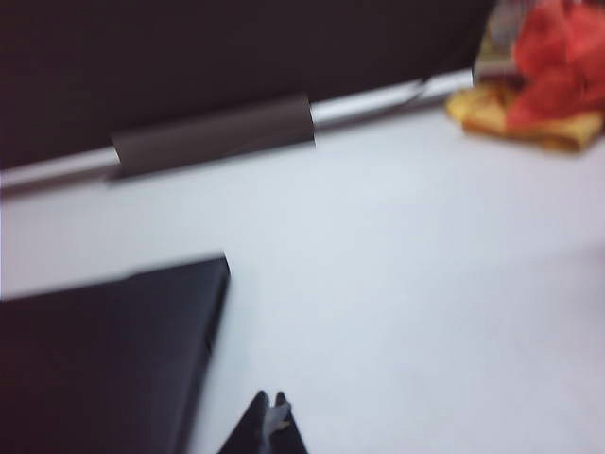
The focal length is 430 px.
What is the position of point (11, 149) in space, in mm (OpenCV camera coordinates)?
(-570, -146, 830)

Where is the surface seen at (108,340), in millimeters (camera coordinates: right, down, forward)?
(-166, 95, 359)

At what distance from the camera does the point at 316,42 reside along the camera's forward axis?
0.728 m

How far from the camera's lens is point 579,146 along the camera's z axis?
0.488 meters

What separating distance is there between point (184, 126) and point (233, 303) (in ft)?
1.592

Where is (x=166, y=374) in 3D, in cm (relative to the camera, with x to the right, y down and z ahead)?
(-10.3, 10.8, 31.5)

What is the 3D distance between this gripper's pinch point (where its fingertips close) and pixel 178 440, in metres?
0.211

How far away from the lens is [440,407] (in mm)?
269

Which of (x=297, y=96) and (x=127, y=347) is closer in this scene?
(x=127, y=347)

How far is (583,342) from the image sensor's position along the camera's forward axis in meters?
0.284

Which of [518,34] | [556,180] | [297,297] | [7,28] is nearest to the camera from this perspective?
[297,297]

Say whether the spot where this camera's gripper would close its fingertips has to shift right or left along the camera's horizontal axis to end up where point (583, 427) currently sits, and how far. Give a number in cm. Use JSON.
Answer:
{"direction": "right", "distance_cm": 16.3}

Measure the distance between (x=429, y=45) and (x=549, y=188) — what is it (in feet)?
1.329

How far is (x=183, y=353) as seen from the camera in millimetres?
327

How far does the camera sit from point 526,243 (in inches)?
14.90

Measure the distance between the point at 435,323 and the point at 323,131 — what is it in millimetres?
484

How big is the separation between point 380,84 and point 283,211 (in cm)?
37.9

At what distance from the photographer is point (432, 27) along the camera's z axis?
2.376 ft

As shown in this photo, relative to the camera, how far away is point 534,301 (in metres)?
0.322

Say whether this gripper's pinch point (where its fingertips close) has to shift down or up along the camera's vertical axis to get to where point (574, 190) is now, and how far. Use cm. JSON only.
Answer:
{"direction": "up", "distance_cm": 7.2}

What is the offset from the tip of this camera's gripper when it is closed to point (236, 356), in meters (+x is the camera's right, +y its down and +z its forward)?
(-0.048, 0.067, 0.247)

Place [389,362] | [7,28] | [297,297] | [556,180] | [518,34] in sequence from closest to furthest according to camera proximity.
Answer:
[389,362] → [297,297] → [556,180] → [518,34] → [7,28]

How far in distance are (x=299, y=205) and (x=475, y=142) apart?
25.2cm

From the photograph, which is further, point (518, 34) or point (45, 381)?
point (518, 34)

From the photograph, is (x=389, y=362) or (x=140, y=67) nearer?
(x=389, y=362)

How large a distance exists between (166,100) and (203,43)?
125mm

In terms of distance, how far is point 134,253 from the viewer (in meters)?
0.520
